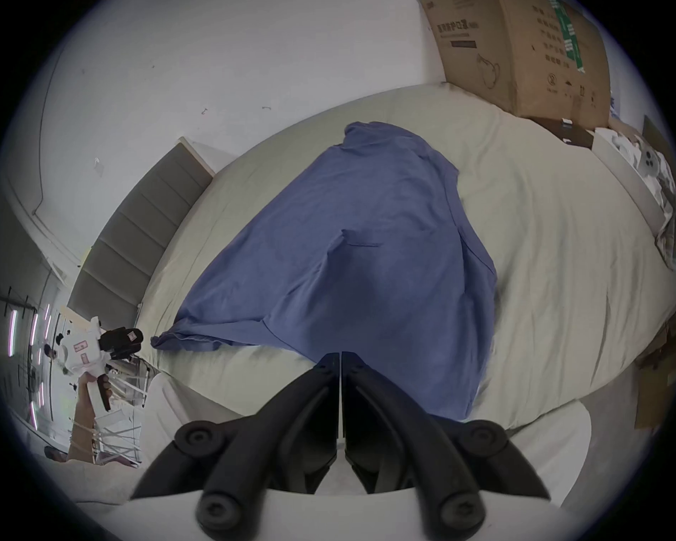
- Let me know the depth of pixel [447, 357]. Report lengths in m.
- 0.148 meters
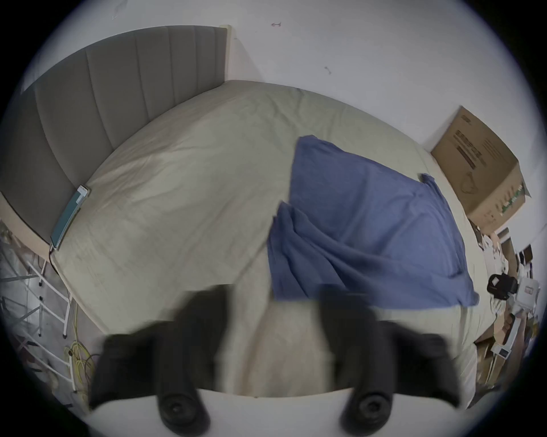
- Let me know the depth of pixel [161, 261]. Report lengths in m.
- 0.177 meters
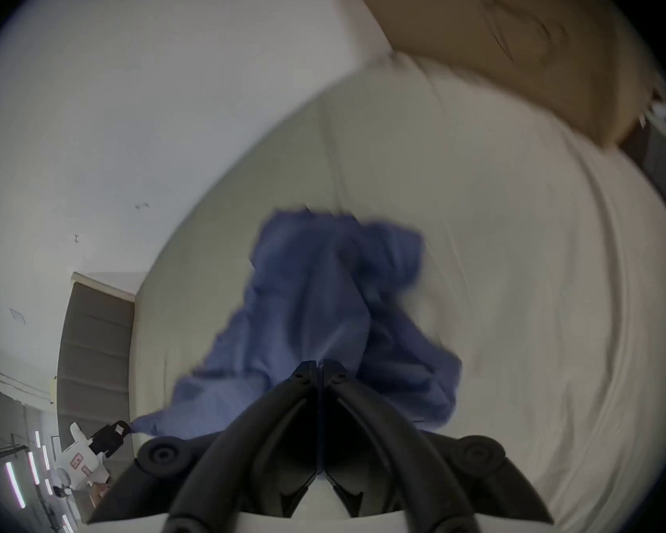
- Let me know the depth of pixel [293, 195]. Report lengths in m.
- 0.318 meters
